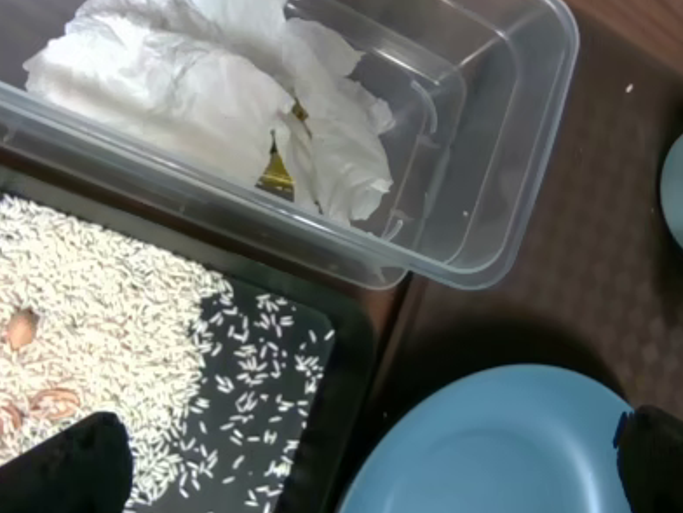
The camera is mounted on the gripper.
Of the spot at 628,294 and the spot at 326,487, which sits deeper in the scene?
Answer: spot at 628,294
Of the spot at 378,454 and the spot at 459,365, which sits deeper in the scene?
Answer: spot at 459,365
Of the spot at 596,344 and the spot at 354,374, which sits deeper in the scene?
Answer: spot at 596,344
